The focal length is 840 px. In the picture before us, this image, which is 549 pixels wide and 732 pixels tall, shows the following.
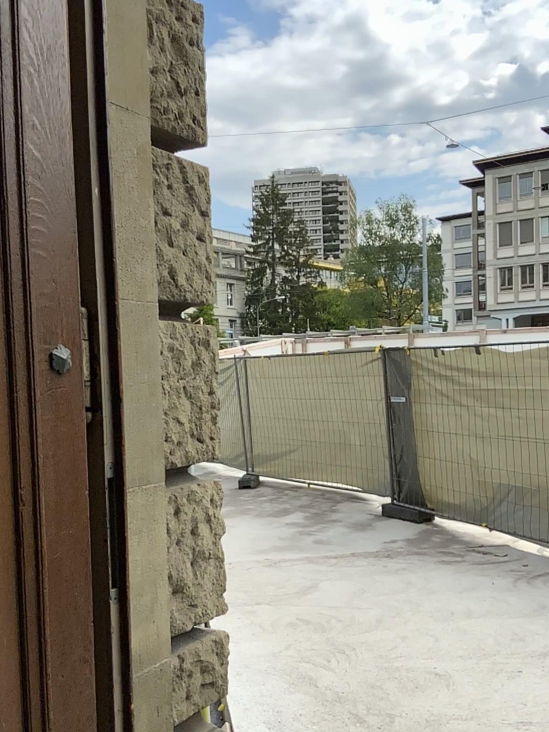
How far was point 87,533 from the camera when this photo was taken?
184 centimetres

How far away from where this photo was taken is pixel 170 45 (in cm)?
264

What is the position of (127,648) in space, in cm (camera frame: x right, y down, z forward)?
(-36, 68, 200)

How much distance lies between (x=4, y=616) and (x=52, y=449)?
0.34m

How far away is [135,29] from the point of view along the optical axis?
2381mm

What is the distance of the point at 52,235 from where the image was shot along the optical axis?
178cm

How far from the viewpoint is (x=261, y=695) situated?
152 inches

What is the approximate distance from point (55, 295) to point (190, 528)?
1.08 metres

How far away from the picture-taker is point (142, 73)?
242 cm

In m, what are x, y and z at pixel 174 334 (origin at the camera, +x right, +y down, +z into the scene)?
(-0.30, -0.09, 2.52)

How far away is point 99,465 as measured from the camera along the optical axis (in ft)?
6.35

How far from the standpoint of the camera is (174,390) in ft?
8.23

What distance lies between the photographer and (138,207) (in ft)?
7.76

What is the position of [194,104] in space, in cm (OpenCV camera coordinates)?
(-25, -80, 266)
